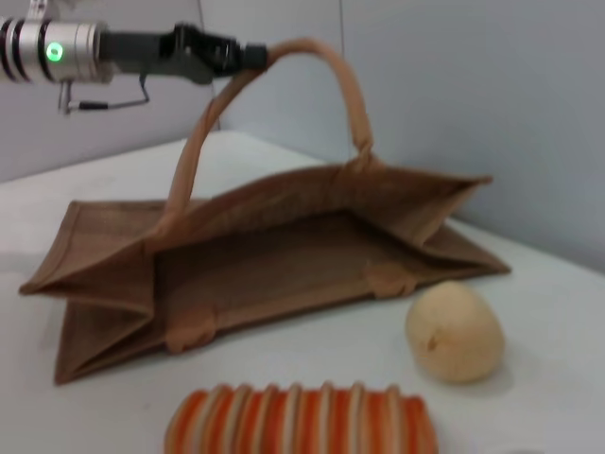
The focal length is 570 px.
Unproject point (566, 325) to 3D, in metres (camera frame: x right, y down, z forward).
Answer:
(0.183, 0.069, 0.411)

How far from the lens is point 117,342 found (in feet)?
1.41

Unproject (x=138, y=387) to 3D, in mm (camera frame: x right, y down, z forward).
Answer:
(-115, 107, 389)

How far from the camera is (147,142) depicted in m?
1.02

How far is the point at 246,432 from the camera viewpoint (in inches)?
11.08

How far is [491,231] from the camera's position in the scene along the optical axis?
59.1cm

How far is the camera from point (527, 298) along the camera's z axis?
1.474ft

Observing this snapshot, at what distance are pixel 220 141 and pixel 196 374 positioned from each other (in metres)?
0.68

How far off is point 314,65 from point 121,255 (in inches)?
17.71

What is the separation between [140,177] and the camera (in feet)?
2.80

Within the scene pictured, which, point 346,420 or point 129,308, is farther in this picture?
point 129,308

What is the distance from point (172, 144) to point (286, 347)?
27.16 inches

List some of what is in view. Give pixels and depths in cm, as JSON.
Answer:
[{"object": "open handbag", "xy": [285, 256], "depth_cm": 53.5}]

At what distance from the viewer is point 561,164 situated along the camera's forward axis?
507 millimetres

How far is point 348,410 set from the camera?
0.29 m

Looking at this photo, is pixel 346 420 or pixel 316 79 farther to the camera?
pixel 316 79

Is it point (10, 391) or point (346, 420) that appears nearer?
point (346, 420)

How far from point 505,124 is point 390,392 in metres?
0.34
